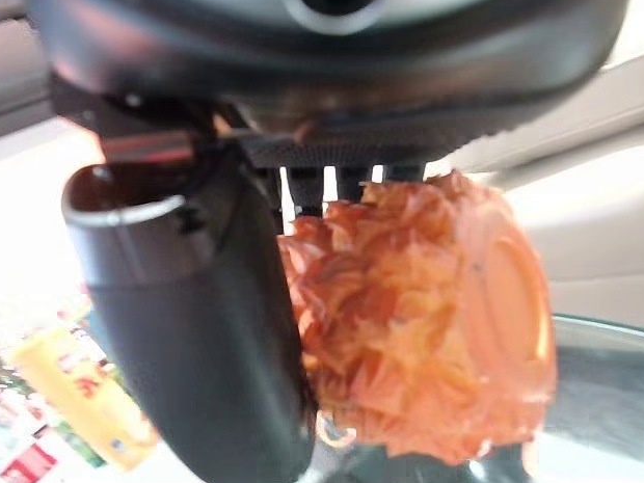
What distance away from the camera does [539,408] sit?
0.075 m

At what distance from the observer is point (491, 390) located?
7.3 centimetres

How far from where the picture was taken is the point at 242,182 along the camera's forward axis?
2.23 inches

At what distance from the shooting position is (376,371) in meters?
0.075

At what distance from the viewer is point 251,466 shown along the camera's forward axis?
0.069 meters

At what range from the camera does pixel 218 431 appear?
64 millimetres

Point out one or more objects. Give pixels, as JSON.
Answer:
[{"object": "pineapple", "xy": [428, 328]}]

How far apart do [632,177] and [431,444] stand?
0.475 metres

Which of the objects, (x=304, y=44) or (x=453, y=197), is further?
(x=453, y=197)

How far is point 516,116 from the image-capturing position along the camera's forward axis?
0.062 metres

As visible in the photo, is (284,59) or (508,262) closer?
(284,59)

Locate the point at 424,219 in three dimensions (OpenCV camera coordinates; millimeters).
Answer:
(27, -6, 84)

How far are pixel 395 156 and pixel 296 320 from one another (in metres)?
0.050

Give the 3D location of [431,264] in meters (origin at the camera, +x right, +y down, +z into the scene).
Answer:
(0.027, 0.006, 0.078)

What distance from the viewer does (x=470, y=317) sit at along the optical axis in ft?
0.249

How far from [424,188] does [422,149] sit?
0.043ft

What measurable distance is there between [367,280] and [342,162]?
3.4 cm
